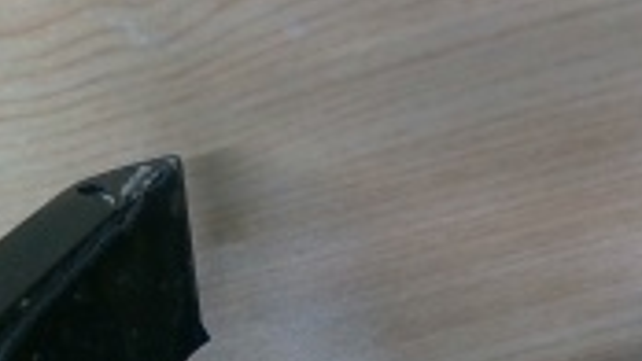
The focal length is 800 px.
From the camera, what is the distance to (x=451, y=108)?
0.323 feet

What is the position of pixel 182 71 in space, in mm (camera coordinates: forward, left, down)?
(103, 16, -13)

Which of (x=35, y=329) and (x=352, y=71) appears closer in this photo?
(x=35, y=329)

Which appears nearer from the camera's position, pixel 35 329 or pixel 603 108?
pixel 35 329

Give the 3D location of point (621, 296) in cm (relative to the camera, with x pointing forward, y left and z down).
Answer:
(10.3, -4.1, 1.6)

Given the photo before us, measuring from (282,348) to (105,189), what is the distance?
3.9 centimetres

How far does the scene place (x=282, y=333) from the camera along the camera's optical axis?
11.3 cm

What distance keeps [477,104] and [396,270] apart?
2.5 centimetres

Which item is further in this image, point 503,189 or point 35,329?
point 503,189

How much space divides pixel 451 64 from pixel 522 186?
1.8 cm

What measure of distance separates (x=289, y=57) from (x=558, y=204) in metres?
0.04

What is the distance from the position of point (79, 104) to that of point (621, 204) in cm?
7.0

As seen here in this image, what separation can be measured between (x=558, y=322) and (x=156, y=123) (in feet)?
0.19

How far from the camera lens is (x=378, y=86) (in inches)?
3.91

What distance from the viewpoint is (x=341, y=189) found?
0.10 m

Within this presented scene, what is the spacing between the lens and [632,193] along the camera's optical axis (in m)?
0.10

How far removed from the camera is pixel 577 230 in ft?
0.33

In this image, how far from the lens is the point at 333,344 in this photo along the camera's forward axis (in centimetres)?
11.2

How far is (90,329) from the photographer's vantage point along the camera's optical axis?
0.248 ft

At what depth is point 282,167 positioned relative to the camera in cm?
10.5

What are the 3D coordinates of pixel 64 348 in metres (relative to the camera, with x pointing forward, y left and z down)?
(0.072, 0.021, 0.014)
